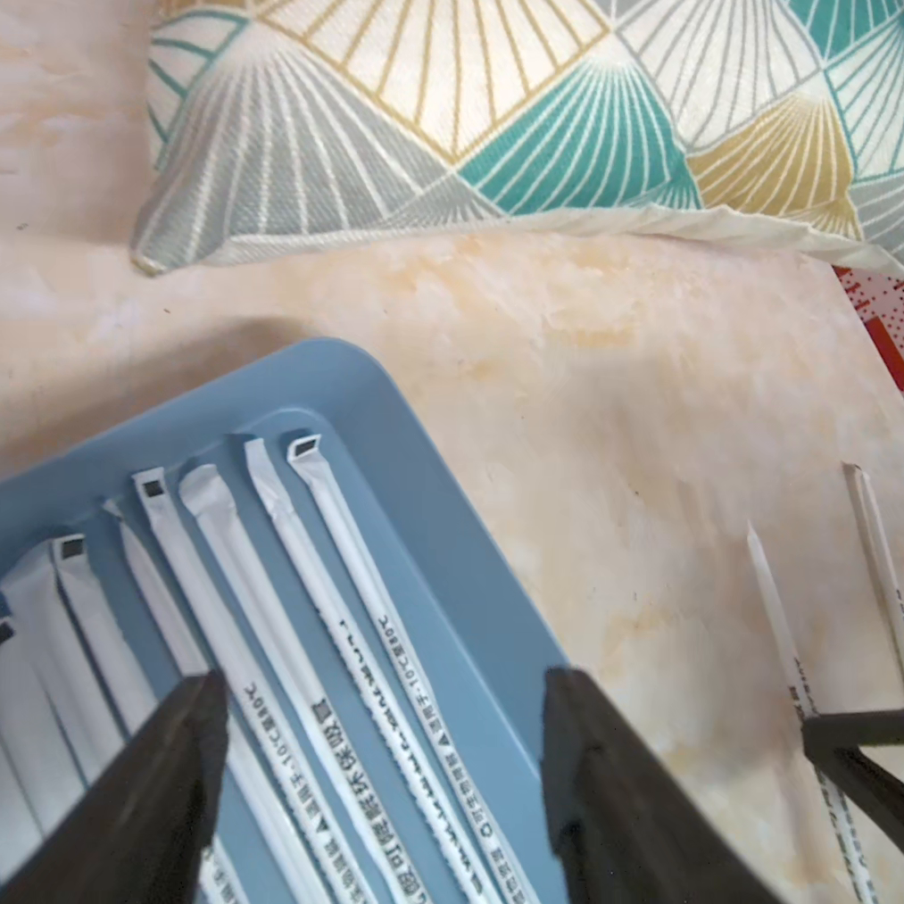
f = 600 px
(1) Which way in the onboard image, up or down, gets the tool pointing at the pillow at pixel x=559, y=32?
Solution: Direction: up.
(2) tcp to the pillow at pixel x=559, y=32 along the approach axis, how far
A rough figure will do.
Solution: Roughly 16cm.
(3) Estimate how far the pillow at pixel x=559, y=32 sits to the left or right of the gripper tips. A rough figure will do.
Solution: Just about 6cm right.
